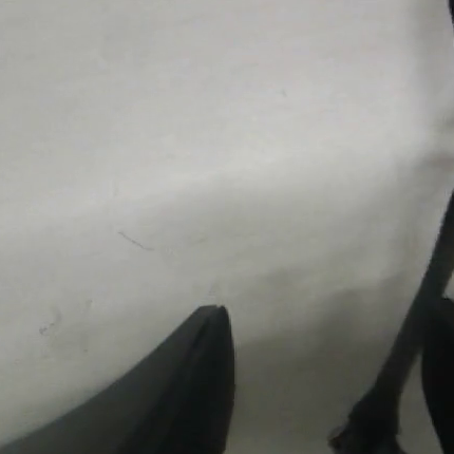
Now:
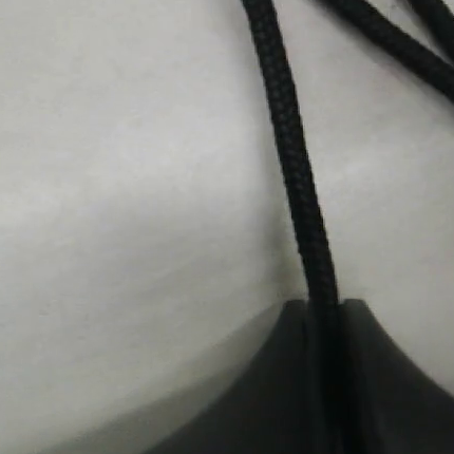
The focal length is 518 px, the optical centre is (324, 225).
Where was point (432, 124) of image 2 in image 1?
out of view
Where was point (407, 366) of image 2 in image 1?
on the gripper
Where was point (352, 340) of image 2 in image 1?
on the gripper
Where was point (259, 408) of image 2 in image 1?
on the gripper
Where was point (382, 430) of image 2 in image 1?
on the gripper
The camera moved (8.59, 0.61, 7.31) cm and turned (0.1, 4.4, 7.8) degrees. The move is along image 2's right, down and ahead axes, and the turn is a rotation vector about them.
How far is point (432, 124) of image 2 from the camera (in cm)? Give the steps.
Match in image 1: out of view, so can't triangulate
Depth ≈ 12.5 cm
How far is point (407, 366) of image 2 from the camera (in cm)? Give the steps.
Match in image 1: it moves with the camera, so can't triangulate
Depth ≈ 8.5 cm
